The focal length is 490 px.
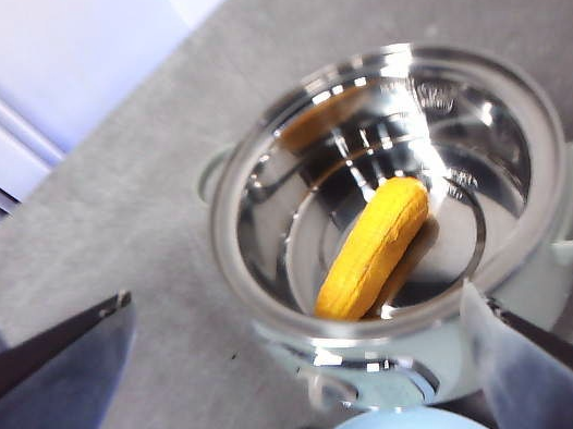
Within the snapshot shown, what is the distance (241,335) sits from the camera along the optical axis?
1.496 ft

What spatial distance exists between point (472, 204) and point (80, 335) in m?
0.35

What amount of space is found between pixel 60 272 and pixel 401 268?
44.3 centimetres

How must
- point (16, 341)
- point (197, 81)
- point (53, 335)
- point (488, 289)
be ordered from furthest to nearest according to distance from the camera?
point (197, 81) → point (16, 341) → point (488, 289) → point (53, 335)

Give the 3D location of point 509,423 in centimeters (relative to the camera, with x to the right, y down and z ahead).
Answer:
(4.9, 4.6, 10.8)

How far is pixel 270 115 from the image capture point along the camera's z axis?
1.253ft

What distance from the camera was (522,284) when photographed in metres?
0.25

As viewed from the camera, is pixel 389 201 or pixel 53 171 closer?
pixel 389 201

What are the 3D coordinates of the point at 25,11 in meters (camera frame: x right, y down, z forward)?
(-0.629, -0.491, 1.205)

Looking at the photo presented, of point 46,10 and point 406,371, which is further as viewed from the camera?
point 46,10

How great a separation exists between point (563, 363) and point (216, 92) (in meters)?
0.65

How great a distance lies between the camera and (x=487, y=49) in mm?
511

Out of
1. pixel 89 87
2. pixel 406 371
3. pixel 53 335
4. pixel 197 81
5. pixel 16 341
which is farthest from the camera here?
pixel 89 87

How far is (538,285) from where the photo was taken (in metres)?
0.27

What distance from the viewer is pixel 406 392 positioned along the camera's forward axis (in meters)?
0.29

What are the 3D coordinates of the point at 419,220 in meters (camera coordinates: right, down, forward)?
(0.099, 0.004, 0.360)

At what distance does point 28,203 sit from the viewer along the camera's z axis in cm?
74.3

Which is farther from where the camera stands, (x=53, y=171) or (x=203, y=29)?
(x=203, y=29)

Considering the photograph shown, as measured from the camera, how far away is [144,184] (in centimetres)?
64.6

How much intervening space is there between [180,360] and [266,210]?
7.20 inches

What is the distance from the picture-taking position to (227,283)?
12.68 inches

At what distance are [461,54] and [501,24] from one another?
0.24 m

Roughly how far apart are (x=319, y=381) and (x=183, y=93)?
541mm
